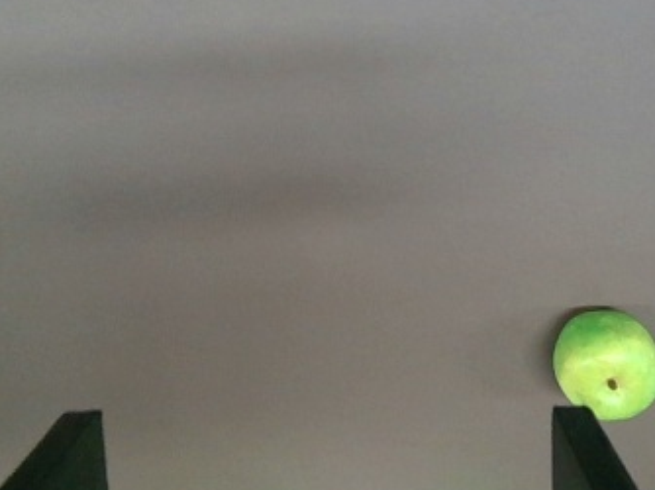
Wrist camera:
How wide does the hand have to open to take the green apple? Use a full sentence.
In reality, the green apple is 0.080m wide.

